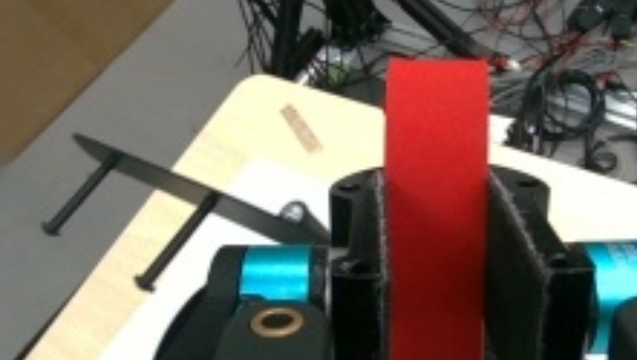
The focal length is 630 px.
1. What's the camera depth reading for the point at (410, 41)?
Its depth is about 1.4 m.
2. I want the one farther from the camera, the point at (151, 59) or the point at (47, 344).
Farther: the point at (151, 59)
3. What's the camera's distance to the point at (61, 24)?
Looks like 1.7 m.
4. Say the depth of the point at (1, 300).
1.5 m, roughly.
